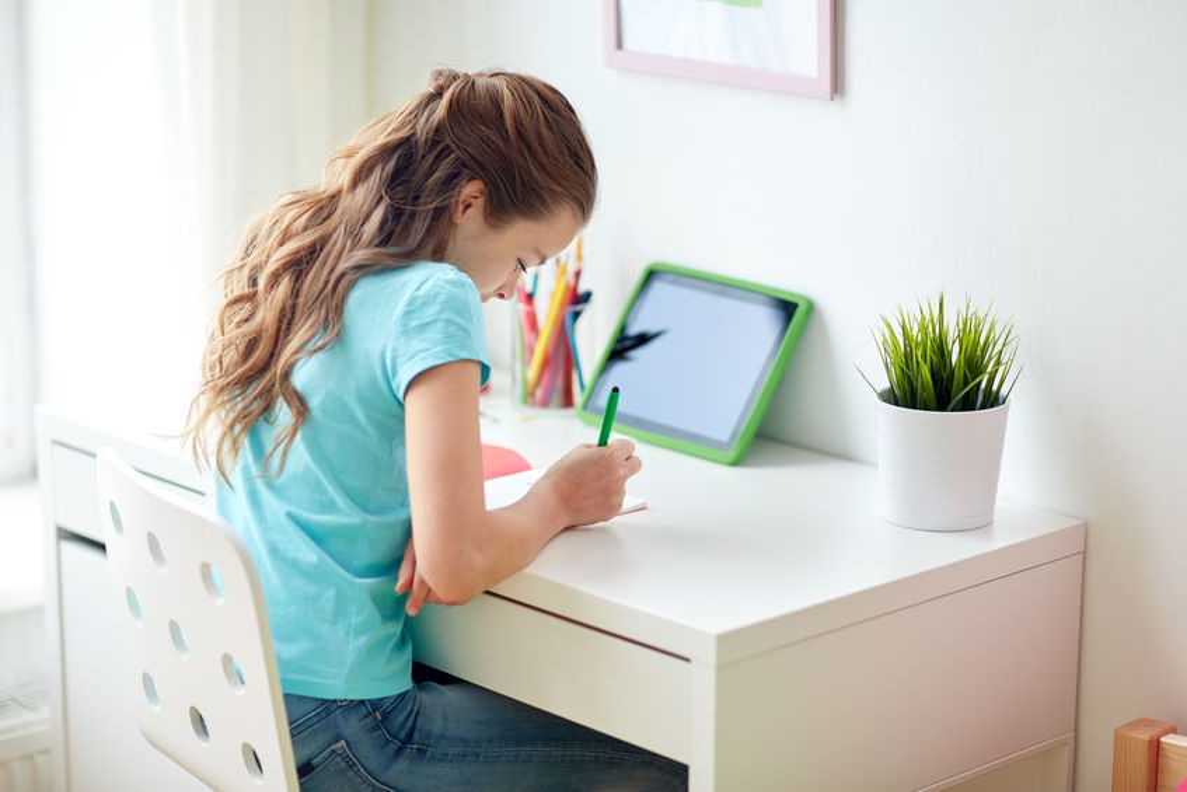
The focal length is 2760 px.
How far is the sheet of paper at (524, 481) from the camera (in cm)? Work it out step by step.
Opposite edges: (485, 495), (647, 503)
True size ≈ 15.5 cm
Apparent size = sqrt((647 - 485)^2 + (503 - 495)^2) = 162 px
Distance from the camera = focal length * true size / apparent size = 2760 * 15.5 / 162 = 264.1 cm
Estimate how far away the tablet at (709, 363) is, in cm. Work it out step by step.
Opposite edges: (731, 277), (655, 446)
True size ≈ 19.3 cm
Apparent size = sqrt((731 - 655)^2 + (446 - 277)^2) = 185 px
Distance from the camera = focal length * true size / apparent size = 2760 * 19.3 / 185 = 287.9 cm
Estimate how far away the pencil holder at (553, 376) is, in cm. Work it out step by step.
Opposite edges: (568, 311), (565, 408)
True size ≈ 10.7 cm
Apparent size = sqrt((568 - 565)^2 + (408 - 311)^2) = 97 px
Distance from the camera = focal length * true size / apparent size = 2760 * 10.7 / 97 = 304.5 cm
